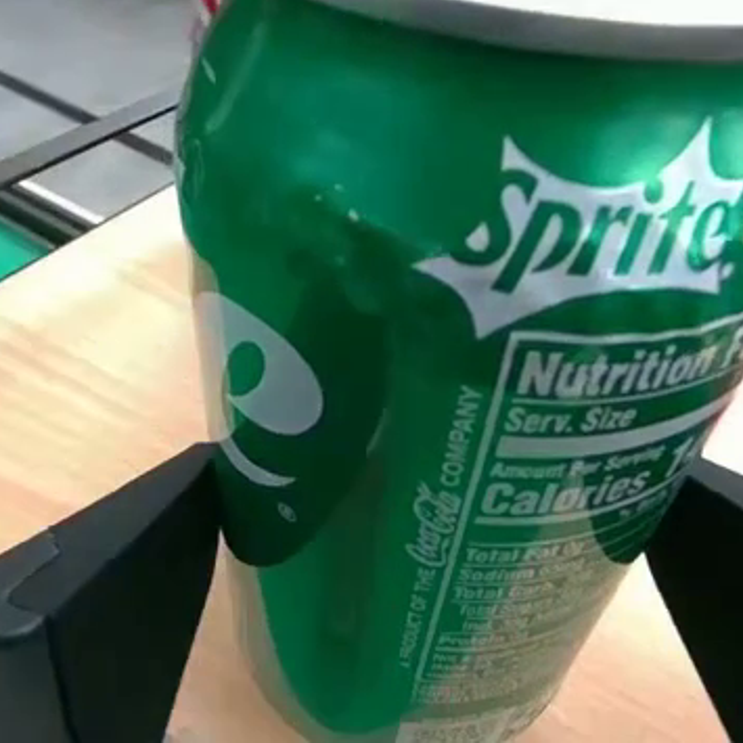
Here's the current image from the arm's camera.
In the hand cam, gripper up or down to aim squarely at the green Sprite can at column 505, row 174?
Up, in the image.
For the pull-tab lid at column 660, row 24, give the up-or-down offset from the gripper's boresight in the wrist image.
Should be 61mm up.
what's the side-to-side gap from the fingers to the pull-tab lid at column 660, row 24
It's 10mm right.
